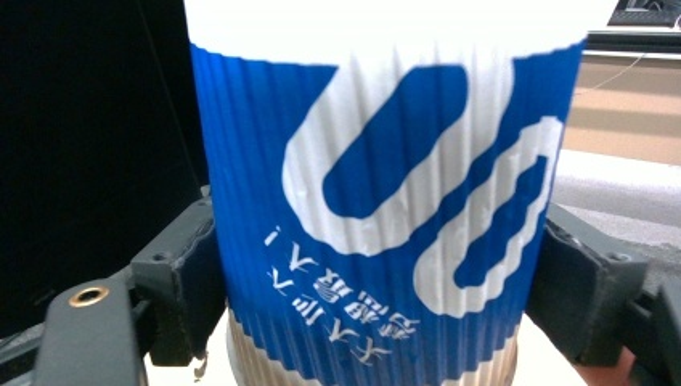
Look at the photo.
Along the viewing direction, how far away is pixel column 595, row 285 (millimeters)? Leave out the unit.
63

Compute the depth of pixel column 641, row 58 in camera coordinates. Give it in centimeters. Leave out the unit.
111.3

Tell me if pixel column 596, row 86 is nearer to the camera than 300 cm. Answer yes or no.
yes

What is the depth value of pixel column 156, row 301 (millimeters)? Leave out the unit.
65

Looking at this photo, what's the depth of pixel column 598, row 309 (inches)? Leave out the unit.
2.5

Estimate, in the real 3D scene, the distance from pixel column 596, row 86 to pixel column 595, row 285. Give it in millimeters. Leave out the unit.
1455

